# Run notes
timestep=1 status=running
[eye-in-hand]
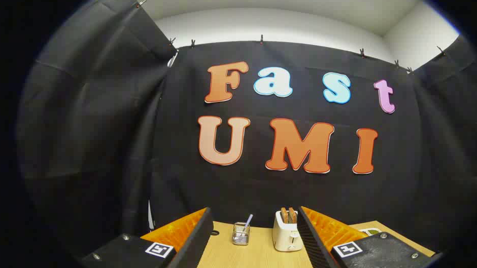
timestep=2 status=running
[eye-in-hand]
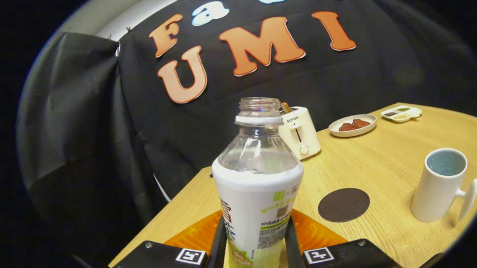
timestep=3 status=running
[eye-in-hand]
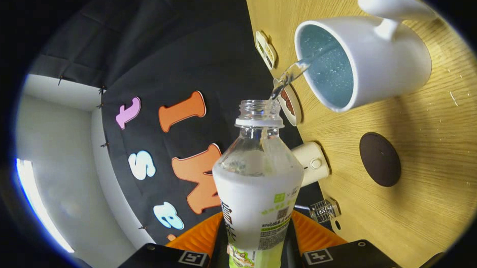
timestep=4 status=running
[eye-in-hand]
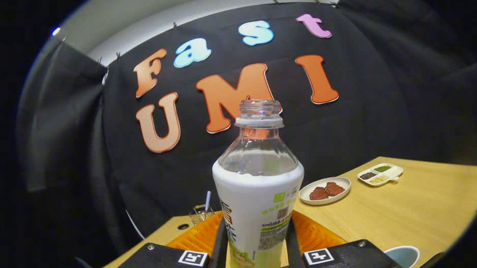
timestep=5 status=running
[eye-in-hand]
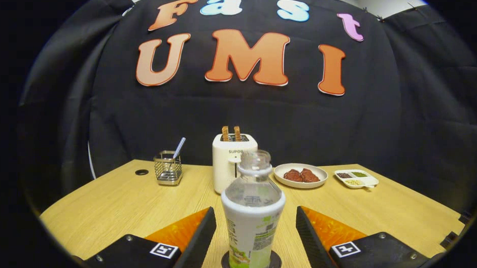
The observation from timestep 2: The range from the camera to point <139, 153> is 85.2 cm.
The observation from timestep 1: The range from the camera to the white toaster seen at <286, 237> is 48.2 cm.
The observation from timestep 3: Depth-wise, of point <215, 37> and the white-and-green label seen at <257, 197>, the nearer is the white-and-green label seen at <257, 197>.
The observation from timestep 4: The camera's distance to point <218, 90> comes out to 71.7 cm.
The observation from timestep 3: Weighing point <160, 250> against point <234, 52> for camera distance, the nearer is point <160, 250>.
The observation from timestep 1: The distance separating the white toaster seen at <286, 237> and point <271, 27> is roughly 163.8 cm.
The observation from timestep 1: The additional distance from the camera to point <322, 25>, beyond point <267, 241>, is 51.8 cm.
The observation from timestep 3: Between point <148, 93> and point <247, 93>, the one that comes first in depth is point <247, 93>.
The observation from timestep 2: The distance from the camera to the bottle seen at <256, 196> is 8.2 cm.
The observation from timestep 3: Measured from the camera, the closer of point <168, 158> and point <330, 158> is point <330, 158>.
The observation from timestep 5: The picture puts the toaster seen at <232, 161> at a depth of 37.1 cm.
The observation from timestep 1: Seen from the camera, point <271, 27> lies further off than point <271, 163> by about 33.6 cm.
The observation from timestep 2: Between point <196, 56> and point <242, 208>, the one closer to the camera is point <242, 208>.
